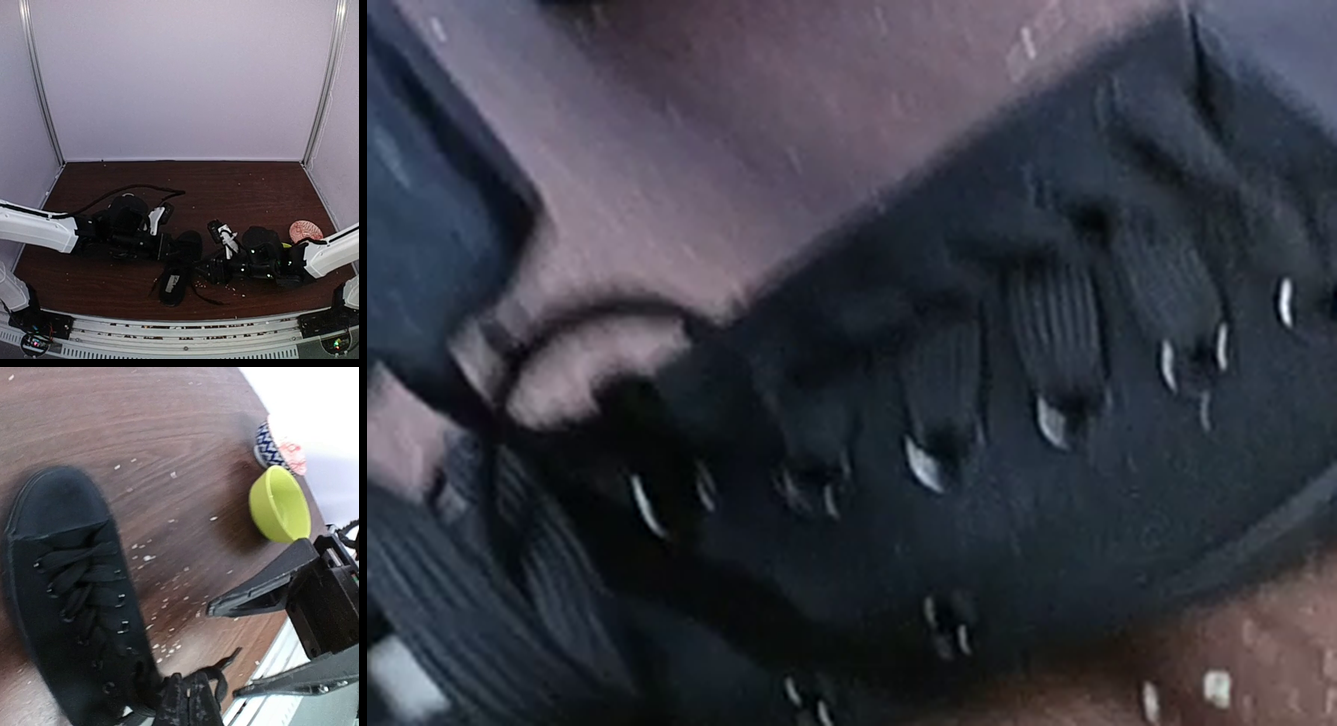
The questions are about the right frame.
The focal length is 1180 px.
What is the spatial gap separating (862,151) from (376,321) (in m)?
0.151

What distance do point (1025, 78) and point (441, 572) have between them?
0.502ft

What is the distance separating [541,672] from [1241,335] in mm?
88

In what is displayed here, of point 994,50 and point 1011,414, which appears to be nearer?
point 1011,414

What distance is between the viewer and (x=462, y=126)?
0.305 feet

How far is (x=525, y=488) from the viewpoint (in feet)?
0.426

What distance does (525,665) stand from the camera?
0.369 feet

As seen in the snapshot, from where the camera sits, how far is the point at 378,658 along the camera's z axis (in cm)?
15.7

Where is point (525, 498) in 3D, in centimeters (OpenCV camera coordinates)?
(-3.6, 1.6, 12.9)

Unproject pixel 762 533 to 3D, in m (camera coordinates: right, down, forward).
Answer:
(-0.011, 0.021, 0.142)

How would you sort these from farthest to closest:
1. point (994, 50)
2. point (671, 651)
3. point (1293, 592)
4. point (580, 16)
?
point (580, 16), point (994, 50), point (1293, 592), point (671, 651)

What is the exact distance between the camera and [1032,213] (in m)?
0.157

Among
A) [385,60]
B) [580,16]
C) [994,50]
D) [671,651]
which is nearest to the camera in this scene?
[385,60]

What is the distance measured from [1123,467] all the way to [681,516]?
53mm

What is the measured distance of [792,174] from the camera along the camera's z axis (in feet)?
0.772

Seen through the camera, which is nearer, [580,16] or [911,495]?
[911,495]

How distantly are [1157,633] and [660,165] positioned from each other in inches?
5.67

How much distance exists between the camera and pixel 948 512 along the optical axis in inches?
5.52

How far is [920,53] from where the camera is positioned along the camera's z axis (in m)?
0.235

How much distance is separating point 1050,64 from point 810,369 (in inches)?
4.15

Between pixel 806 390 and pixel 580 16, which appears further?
pixel 580 16

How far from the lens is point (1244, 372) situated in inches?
5.40

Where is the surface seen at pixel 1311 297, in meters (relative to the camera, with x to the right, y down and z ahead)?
(0.056, -0.007, 0.137)
